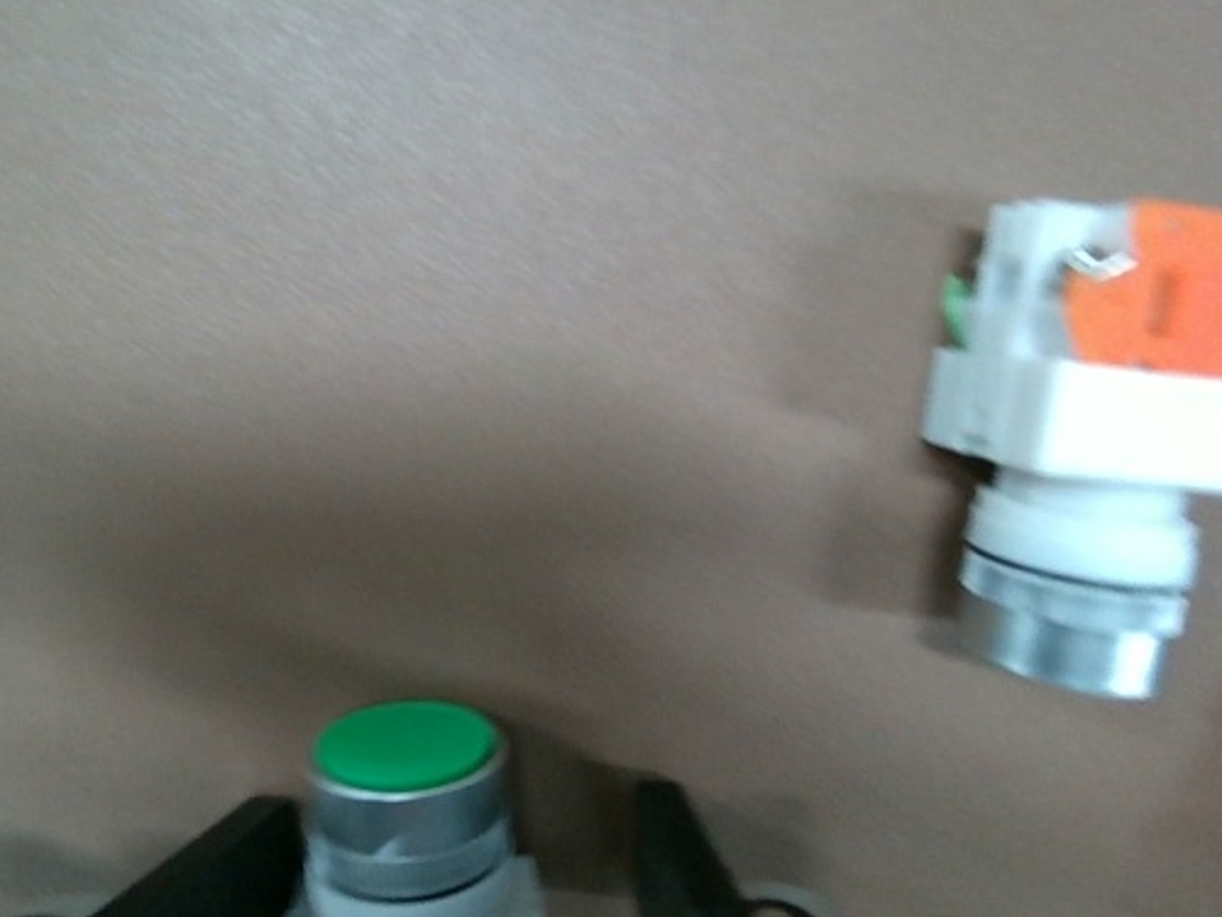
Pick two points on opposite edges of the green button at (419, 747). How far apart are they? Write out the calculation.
Actual size: about 2.4 cm
Endpoints: (316, 747), (494, 747)
Apparent size = 494 - 316 = 178 px
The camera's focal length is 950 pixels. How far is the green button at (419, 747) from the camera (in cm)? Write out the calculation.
Distance = focal length * actual size / apparent size = 950 * 2.4 / 178 = 12.8 cm
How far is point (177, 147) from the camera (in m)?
0.124
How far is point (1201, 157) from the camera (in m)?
0.138
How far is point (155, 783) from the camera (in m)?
0.140
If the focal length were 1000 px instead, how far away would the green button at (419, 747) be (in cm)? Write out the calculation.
Distance = focal length * actual size / apparent size = 1000 * 2.4 / 178 = 13.5 cm
